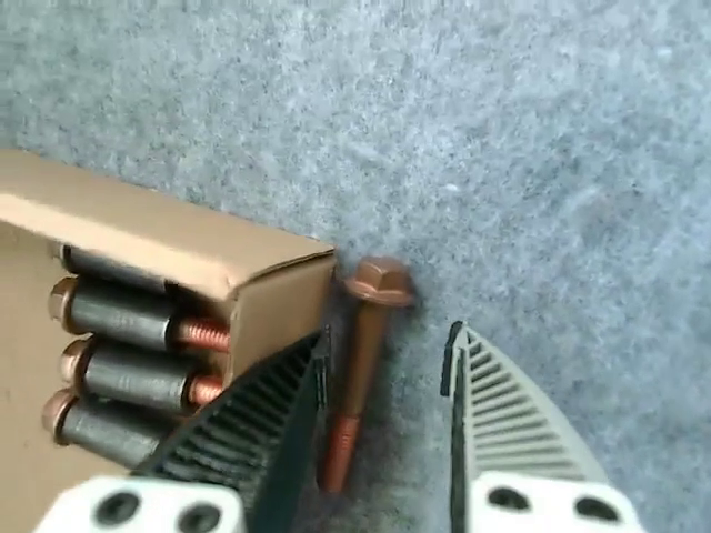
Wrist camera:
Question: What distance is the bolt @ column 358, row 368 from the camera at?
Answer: Roughly 148mm.

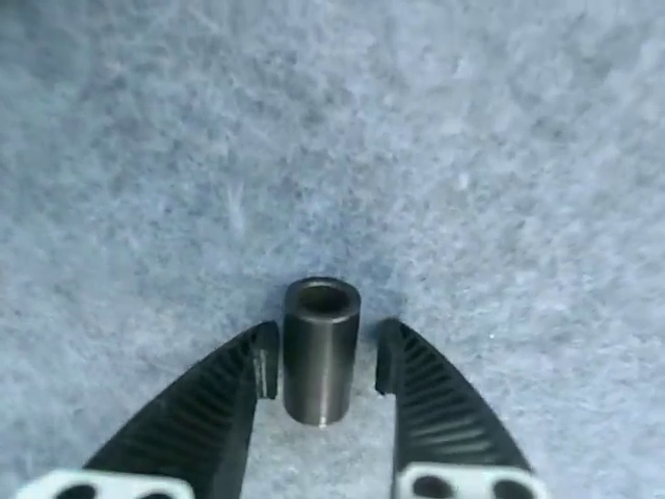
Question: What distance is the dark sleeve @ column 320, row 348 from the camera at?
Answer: Roughly 106mm.

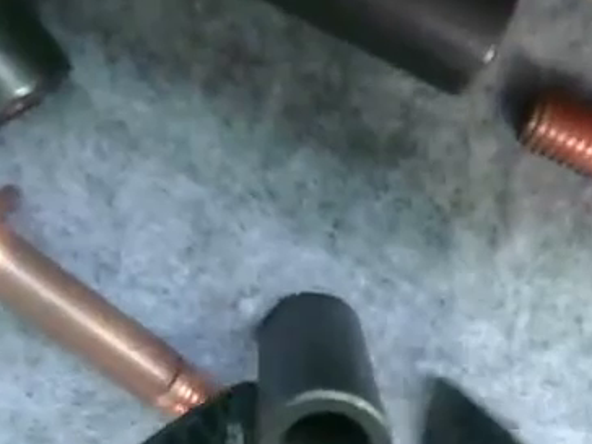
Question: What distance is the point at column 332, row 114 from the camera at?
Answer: Roughly 119mm.

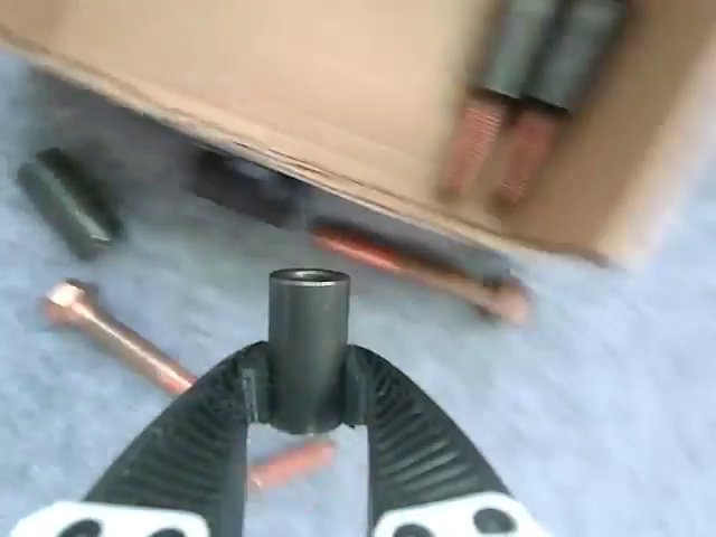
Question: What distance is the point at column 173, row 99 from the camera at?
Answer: Roughly 175mm.

